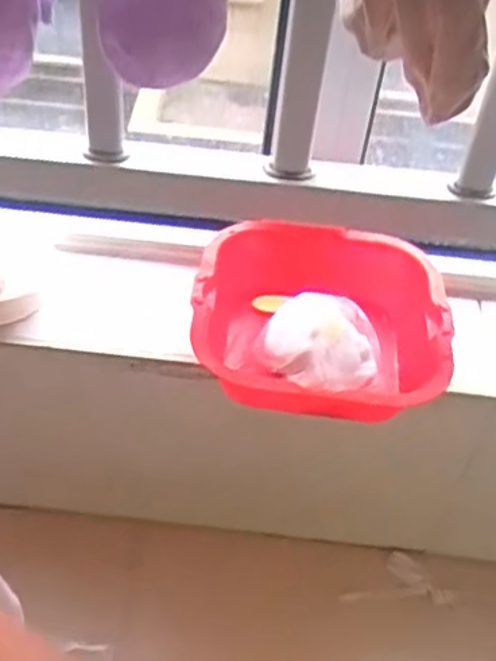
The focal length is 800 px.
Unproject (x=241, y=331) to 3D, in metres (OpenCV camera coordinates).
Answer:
(-0.005, 0.001, 0.653)

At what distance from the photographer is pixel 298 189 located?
0.552m

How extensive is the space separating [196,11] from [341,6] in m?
0.085

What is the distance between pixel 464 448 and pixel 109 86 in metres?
0.397

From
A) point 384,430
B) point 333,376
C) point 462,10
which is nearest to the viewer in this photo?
point 462,10

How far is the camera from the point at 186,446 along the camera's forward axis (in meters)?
0.687

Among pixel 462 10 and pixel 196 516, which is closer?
pixel 462 10

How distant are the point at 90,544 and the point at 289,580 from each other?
7.53 inches

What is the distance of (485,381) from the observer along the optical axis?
0.725 meters

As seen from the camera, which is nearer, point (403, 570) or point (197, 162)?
point (197, 162)

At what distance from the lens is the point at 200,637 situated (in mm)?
734

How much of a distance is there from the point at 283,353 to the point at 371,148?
0.176 meters

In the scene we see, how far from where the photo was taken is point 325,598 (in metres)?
0.727

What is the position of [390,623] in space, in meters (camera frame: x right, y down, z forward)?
(0.130, 0.268, 0.725)

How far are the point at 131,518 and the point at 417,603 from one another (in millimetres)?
277

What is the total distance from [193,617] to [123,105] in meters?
0.468

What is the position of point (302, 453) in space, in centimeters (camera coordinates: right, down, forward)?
(4.6, 10.5, 67.9)

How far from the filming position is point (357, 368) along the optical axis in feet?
1.881

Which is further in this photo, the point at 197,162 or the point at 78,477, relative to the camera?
the point at 78,477

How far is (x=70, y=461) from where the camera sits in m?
0.714

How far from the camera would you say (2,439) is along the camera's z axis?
0.699m

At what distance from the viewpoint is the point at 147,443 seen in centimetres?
68.9

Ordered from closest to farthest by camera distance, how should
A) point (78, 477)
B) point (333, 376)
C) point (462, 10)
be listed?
point (462, 10), point (333, 376), point (78, 477)
